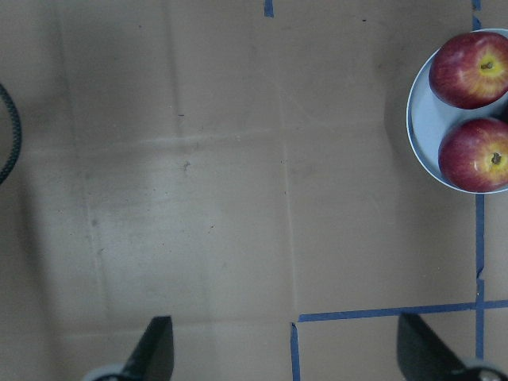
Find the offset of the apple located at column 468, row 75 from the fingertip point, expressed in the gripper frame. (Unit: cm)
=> right 19.5 / up 15.0 / forward 21.9
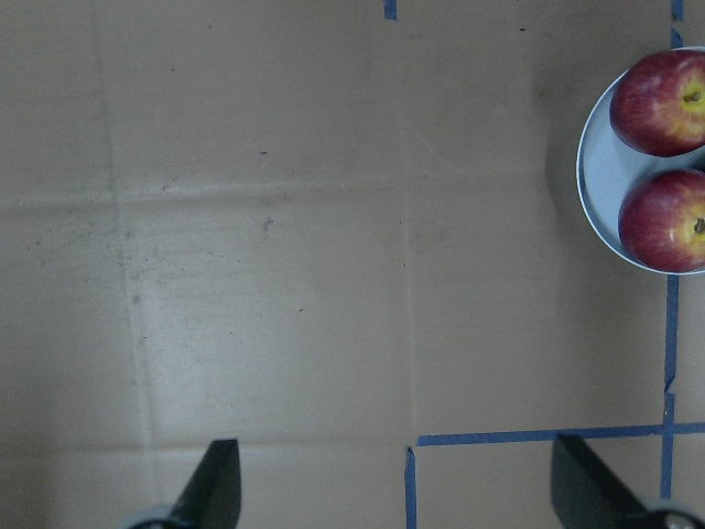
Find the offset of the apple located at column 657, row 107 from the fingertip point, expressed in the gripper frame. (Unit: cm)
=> right 20.2 / up 14.9 / forward 22.2
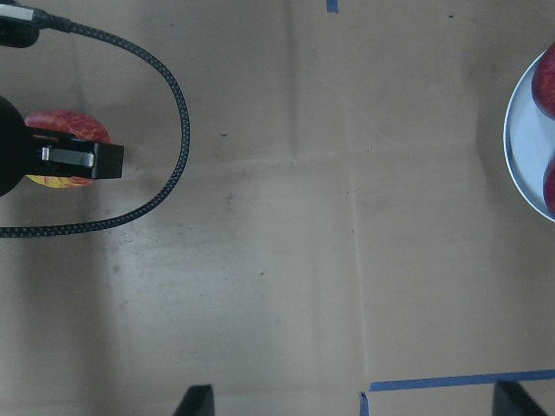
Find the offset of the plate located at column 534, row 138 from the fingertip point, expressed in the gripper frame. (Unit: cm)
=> right 18.9 / up 11.6 / forward 28.2
